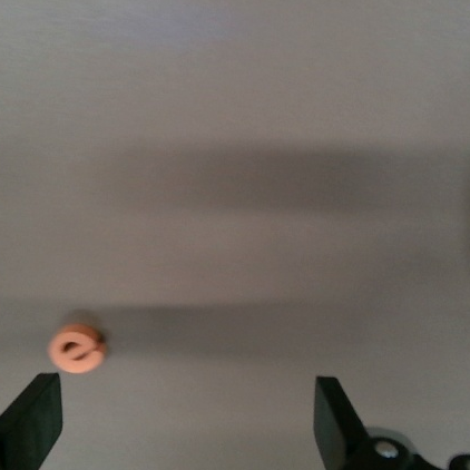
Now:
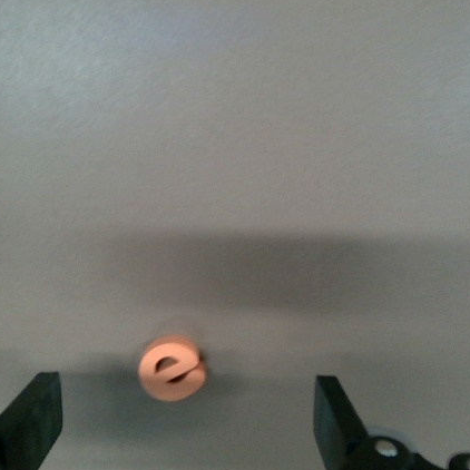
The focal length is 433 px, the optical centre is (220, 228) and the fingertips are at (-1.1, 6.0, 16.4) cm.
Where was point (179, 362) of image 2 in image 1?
[81, 345]
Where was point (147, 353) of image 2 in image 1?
[55, 337]
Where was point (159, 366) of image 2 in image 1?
[67, 347]
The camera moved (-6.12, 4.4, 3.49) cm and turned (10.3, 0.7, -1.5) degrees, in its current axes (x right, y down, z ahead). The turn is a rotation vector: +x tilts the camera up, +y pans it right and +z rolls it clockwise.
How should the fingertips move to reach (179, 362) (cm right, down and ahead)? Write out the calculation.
In image 1: (81, 345)
Lens distortion: small
Corrected for the turn = (81, 345) rotated by (-10.3, -0.7, 1.5) degrees = (61, 430)
Disparity in x = 61 - 179 = -118 px
Pixels from centre = 61 - 220 = -159 px
Depth = (focal length * move right - pixels from centre * move ahead) / disparity = (433 * (-6.12) - (-159) * 3.49) / (-118) = (-2649.96 - (-554.91)) / (-118) = -2095.05 / (-118) = 17.8 cm
Right of the camera = (x - centre x) * depth / focal length = (179 - 220) * 17.8 / 433 = -1.7 cm
Down from the camera = (y - centre y) * depth / focal length = (362 - 228) * 17.8 / 433 = 5.5 cm
From the fingertips = (right, down, depth) - fingertips = (-1.7, 5.5, 17.8) - (-1.1, 6.0, 16.4) = (-0.6, -0.5, 1.4) cm
Would closing now pinch that exact spot? maybe
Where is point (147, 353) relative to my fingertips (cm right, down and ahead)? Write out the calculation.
In image 1: (55, 337)
Lens distortion: small
Corrected for the turn = (55, 337) rotated by (-10.3, -0.7, 1.5) degrees = (34, 421)
Disparity in x = 34 - 147 = -113 px
Pixels from centre = 34 - 220 = -186 px
Depth = (focal length * move right - pixels from centre * move ahead) / disparity = (433 * (-6.12) - (-186) * 3.49) / (-113) = (-2649.96 - (-649.14)) / (-113) = -2000.82 / (-113) = 17.7 cm
Right of the camera = (x - centre x) * depth / focal length = (147 - 220) * 17.7 / 433 = -3.0 cm
Down from the camera = (y - centre y) * depth / focal length = (353 - 228) * 17.7 / 433 = 5.1 cm
From the fingertips = (right, down, depth) - fingertips = (-3.0, 5.1, 17.7) - (-1.1, 6.0, 16.4) = (-1.9, -0.9, 1.3) cm
Would closing now pinch that exact spot? maybe
